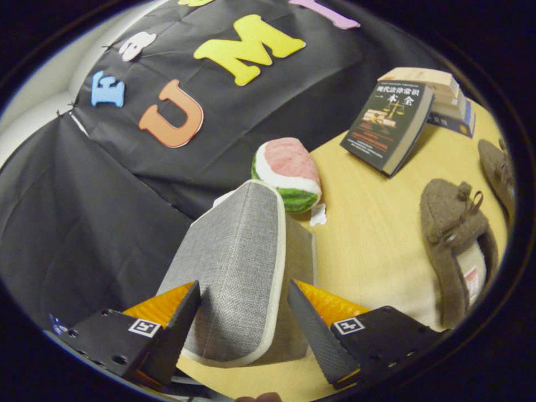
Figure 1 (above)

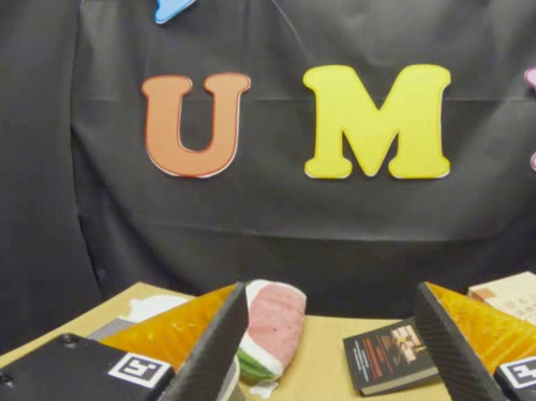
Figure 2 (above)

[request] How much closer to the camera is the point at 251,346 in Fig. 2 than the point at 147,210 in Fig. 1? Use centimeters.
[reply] 27.2 centimeters
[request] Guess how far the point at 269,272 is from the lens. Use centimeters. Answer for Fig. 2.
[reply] Approximately 91.3 centimeters
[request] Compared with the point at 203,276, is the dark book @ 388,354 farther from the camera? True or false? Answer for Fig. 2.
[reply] False
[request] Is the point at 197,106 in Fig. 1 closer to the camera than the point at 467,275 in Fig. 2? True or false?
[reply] True
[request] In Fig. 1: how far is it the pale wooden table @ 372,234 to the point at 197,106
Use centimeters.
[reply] Approximately 76.1 centimeters
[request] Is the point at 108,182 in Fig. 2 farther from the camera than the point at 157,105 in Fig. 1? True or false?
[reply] True
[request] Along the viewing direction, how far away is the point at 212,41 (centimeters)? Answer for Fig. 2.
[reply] Approximately 84.5 centimeters
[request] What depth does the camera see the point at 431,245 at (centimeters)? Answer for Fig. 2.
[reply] Approximately 77.3 centimeters
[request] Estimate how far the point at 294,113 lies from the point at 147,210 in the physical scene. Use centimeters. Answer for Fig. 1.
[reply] Approximately 88.4 centimeters
